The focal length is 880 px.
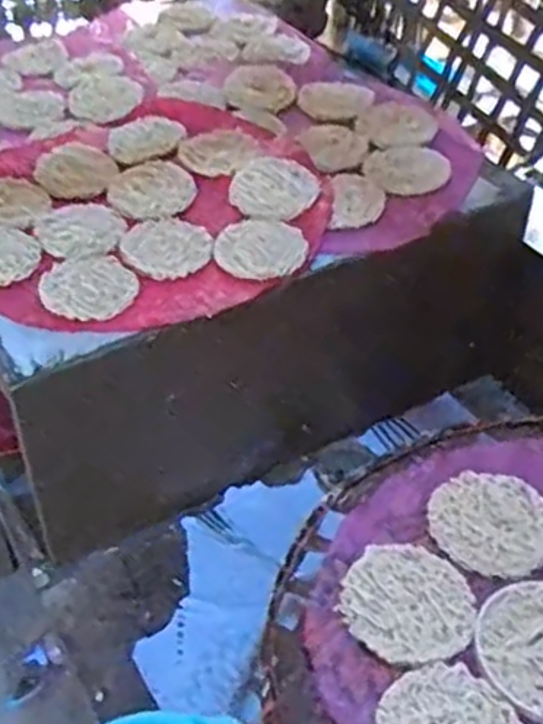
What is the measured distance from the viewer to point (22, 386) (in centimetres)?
64.7

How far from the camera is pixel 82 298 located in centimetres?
70.6

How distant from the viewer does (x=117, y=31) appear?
1142mm

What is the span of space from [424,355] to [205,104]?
0.352m

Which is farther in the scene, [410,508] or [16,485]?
[16,485]

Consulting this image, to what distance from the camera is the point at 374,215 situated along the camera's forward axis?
81.2 centimetres

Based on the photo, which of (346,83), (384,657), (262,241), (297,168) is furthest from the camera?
(346,83)

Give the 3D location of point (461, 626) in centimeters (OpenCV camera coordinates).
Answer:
(11.3, 15.8, 52.9)

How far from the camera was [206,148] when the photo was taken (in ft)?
2.845

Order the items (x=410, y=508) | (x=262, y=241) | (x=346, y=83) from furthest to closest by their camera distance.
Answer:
(x=346, y=83)
(x=262, y=241)
(x=410, y=508)

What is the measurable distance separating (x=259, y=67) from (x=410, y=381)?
394 mm

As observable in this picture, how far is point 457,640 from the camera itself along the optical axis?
0.522 m

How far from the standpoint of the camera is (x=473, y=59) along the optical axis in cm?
111.2

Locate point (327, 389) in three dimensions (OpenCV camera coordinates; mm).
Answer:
(55, 27, 865)

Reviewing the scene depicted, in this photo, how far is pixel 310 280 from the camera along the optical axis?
0.771 m

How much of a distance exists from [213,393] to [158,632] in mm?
215

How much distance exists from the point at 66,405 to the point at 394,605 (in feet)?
1.012

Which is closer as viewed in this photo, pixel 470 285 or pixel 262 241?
pixel 262 241

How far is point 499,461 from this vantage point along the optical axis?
63.4 centimetres

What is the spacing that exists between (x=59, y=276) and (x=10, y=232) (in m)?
0.074

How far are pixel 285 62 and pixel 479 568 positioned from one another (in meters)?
0.681

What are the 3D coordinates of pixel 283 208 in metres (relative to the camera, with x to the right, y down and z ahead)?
(0.011, -0.140, 0.800)

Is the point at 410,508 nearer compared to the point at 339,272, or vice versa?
the point at 410,508
